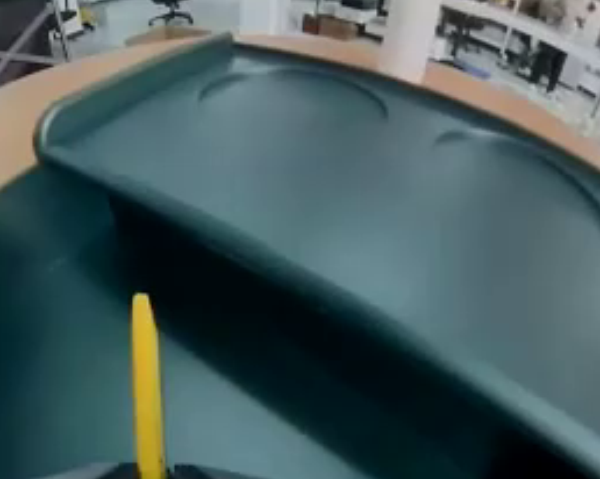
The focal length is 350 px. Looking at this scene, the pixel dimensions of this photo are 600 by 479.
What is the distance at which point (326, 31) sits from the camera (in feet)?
7.002

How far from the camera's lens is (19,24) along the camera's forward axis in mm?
859

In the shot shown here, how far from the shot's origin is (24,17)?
864mm

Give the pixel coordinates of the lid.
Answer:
[412, 252]

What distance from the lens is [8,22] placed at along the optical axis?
814mm

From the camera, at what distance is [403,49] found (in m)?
0.393

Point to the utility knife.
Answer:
[150, 438]

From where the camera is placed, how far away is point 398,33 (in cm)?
38.8

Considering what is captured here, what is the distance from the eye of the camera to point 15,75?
92.3cm
